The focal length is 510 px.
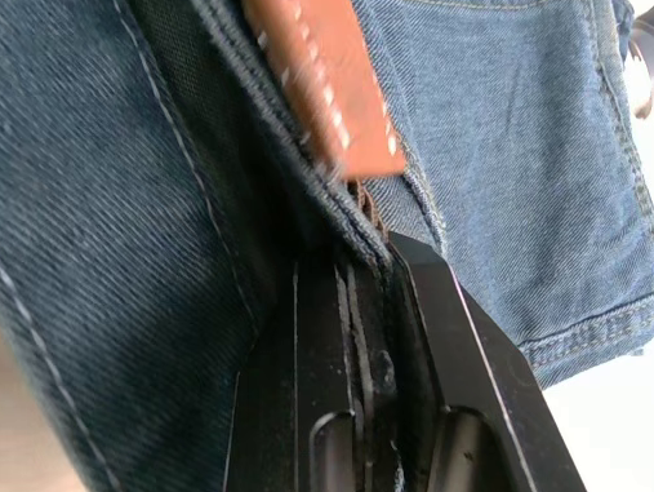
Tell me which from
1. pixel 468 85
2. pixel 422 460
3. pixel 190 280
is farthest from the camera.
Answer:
pixel 468 85

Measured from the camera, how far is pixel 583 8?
21.2 centimetres

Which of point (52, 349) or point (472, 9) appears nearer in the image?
point (52, 349)

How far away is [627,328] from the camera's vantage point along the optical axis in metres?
0.21

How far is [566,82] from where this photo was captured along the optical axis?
0.20 metres

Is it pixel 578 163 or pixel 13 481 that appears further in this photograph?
pixel 578 163

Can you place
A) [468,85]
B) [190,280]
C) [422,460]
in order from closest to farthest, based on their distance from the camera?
[422,460] < [190,280] < [468,85]

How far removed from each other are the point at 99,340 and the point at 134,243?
1.6 centimetres

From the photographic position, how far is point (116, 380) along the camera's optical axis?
75 millimetres

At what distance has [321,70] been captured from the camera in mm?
69

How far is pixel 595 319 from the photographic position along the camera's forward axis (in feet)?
0.66

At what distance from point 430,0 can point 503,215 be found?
7.5 cm

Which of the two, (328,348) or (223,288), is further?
(223,288)

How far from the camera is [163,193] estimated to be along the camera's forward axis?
0.276 feet

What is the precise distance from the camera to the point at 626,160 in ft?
0.71

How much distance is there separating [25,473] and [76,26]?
0.07m

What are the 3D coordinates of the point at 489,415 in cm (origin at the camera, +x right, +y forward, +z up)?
(1.8, 5.7, -1.9)

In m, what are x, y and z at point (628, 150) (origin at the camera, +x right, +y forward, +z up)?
(0.130, 0.217, 0.041)

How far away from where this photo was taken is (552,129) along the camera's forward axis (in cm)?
19.7

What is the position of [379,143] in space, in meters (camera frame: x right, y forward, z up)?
(0.008, 0.075, 0.015)

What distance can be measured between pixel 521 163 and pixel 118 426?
16.3 cm

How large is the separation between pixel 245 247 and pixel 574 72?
0.584 feet

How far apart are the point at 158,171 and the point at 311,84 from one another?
0.105ft
